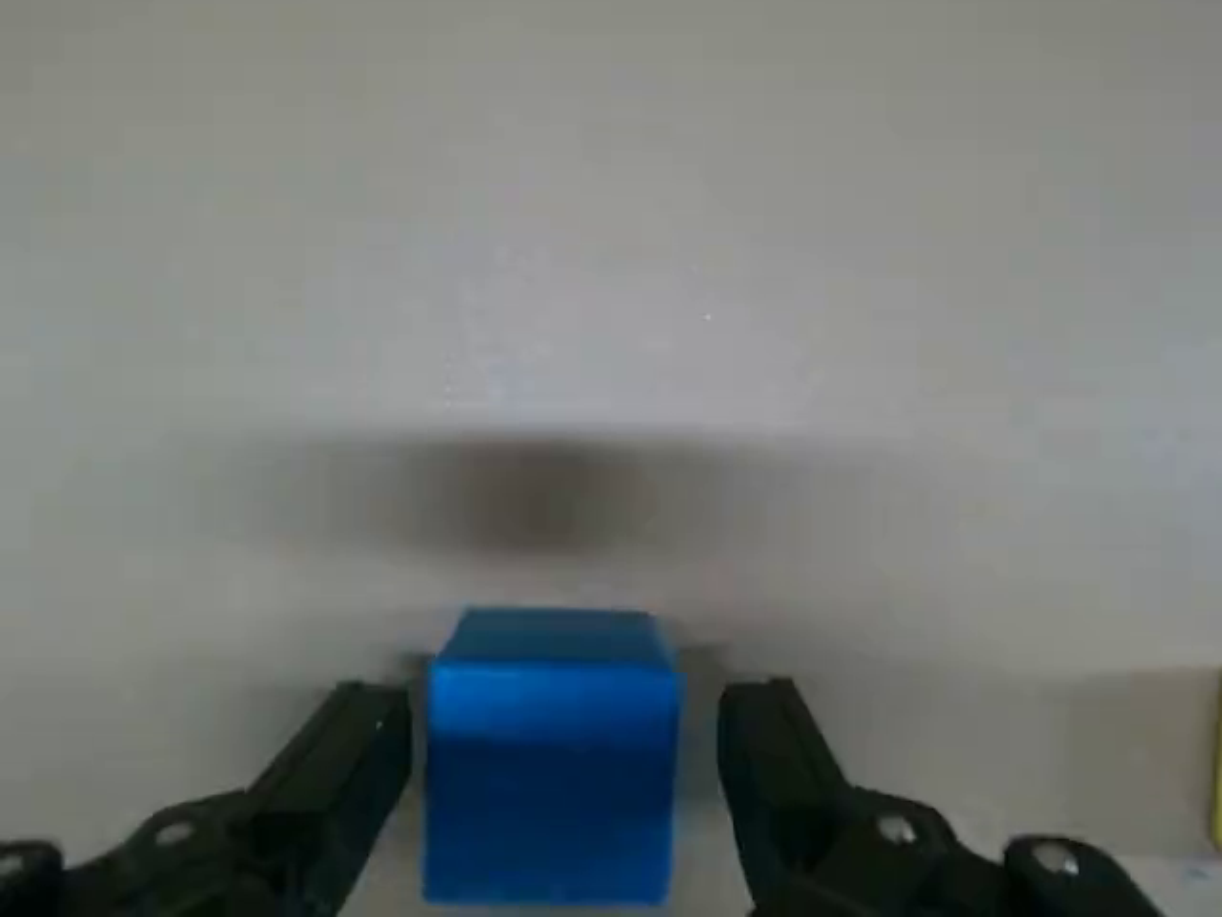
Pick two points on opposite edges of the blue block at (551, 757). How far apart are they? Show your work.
True size ≈ 4.7 cm
Edge pixels: (428, 754), (675, 760)
Size in pixels = √((675 − 428)² + (760 − 754)²) = 247 px
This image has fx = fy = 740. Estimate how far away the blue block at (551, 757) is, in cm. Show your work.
Distance from the camera = focal length × true size ÷ size in pixels = 740 × 4.7 ÷ 247 = 14.1 cm
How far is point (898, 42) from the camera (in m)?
0.19
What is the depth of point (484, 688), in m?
0.14
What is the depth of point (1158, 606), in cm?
20.0
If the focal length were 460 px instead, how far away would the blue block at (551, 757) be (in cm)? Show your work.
Distance from the camera = focal length × true size ÷ size in pixels = 460 × 4.7 ÷ 247 = 8.8 cm
